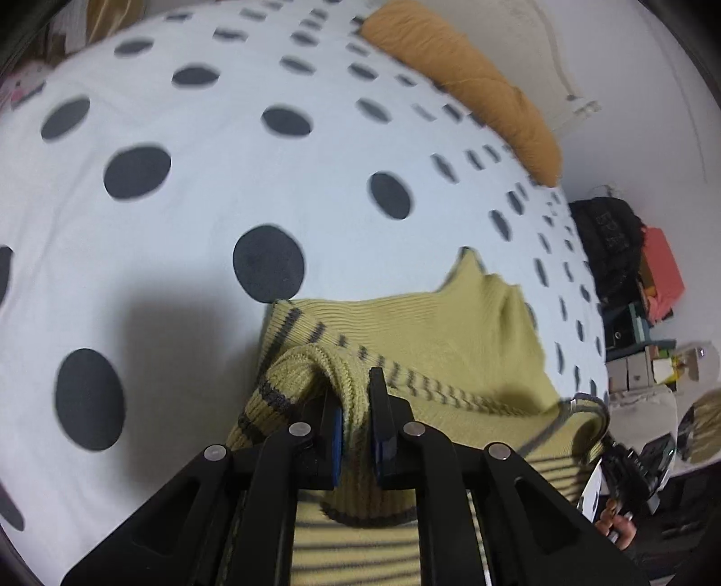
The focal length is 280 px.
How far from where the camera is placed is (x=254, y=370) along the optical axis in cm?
17.5

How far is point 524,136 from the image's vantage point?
2.236 ft

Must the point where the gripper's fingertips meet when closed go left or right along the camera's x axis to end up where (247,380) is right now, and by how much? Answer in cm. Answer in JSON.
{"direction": "left", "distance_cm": 7.2}

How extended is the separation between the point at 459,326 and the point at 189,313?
9.92 inches

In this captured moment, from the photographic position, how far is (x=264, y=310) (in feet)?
0.634

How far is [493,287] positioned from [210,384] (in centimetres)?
33.5

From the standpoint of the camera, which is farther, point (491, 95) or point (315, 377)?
point (491, 95)

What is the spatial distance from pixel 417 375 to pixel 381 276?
0.096 meters

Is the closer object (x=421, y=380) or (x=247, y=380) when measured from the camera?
(x=247, y=380)

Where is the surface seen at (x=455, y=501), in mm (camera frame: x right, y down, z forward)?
(22, 43, 46)

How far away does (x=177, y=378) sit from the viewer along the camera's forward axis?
0.147m

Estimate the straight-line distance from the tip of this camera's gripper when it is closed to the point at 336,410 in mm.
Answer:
45

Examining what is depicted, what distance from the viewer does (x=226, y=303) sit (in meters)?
0.181

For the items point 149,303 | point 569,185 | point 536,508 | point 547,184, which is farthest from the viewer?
point 569,185

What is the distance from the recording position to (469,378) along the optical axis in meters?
0.260

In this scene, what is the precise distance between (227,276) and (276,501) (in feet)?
0.561

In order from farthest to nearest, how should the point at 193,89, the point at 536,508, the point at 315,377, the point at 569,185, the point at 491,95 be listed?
the point at 569,185
the point at 491,95
the point at 193,89
the point at 315,377
the point at 536,508

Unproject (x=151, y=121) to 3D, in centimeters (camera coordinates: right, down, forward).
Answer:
(-20.4, -18.0, 17.4)

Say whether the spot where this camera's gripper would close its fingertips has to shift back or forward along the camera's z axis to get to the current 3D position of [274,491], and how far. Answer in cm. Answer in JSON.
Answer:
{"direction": "back", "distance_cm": 8.0}

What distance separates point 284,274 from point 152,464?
17.1 centimetres

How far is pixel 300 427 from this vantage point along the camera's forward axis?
0.247 ft

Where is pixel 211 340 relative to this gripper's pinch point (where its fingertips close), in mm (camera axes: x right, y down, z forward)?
(-96, -10, 37)

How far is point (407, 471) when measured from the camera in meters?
0.063

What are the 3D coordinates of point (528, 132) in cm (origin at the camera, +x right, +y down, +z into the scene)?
(58.4, -57.9, 67.9)

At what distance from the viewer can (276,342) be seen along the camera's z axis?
178 millimetres

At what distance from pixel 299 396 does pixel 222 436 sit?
84mm

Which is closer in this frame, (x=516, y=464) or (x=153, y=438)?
(x=516, y=464)
